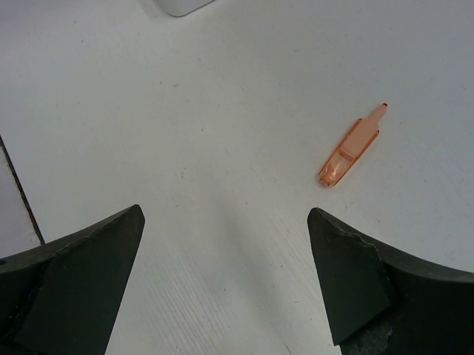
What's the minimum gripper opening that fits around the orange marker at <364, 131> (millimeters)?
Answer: 25 millimeters
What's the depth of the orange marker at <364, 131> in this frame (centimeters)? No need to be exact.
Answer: 30 centimeters
